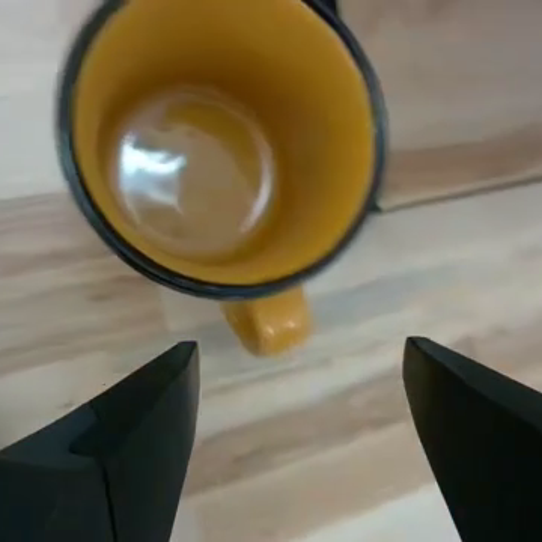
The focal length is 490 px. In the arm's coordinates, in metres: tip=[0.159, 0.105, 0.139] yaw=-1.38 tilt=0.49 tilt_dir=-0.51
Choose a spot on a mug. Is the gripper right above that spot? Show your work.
Mug: at (222, 143)
Going straight down, the gripper lands at: (180, 318)
Error right in the picture ≈ 0.018 m
Error up in the picture ≈ 0.088 m
Picture right, in the arm's axes = (cos(yaw), sin(yaw)) = (cos(-1.38), sin(-1.38)) = (0.190, -0.982)
Picture up, in the arm's axes = (-sin(yaw), cos(yaw)) = (0.982, 0.190)
Move = error right × picture right + error up × picture up = 0.018 × (0.190, -0.982) + 0.088 × (0.982, 0.190) = (0.090, -0.001) m
Target = tip + move = (0.159, 0.105) + (0.090, -0.001) = (0.249, 0.104) m
Length of the move = √(0.090² + (-0.001)²) = 0.090 m
Lined up (within 0.02 m)? 0.090 ≥ 0.02, so no
